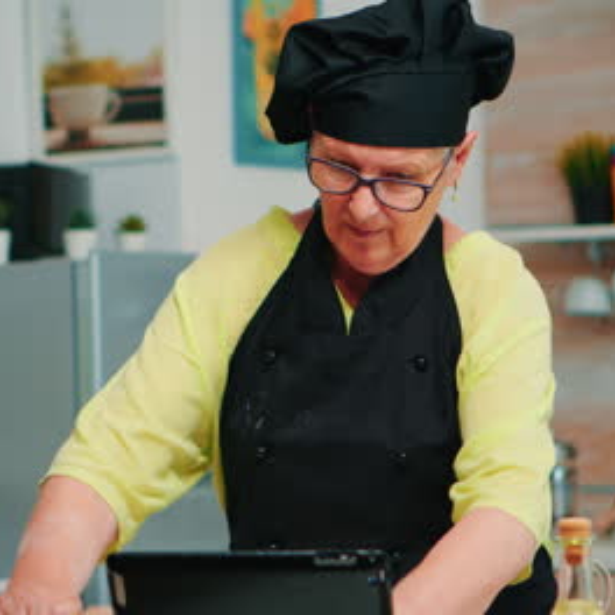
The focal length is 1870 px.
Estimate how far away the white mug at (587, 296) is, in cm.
492.2
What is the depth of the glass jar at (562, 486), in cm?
457.0
